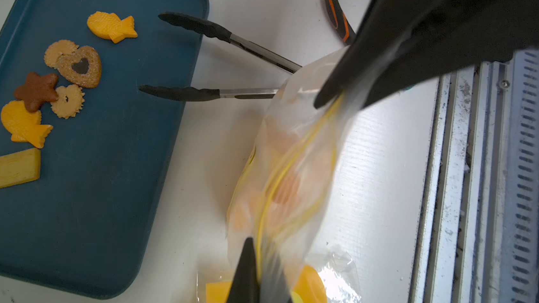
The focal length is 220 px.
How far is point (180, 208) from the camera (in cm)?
25.6
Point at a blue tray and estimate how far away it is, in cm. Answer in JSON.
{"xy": [58, 232], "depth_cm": 24.7}
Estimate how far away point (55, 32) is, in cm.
29.6
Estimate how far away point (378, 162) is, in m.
0.268
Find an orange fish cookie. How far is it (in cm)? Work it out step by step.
Location: (105, 25)
Endpoints: (110, 39), (114, 13)
Size in the image = sqrt((114 - 110)^2 + (39 - 13)^2) = 26 px
Actual size ≈ 3.5 cm
Depth = focal length * actual size / size in the image = 220 * 3.5 / 26 = 29.6 cm
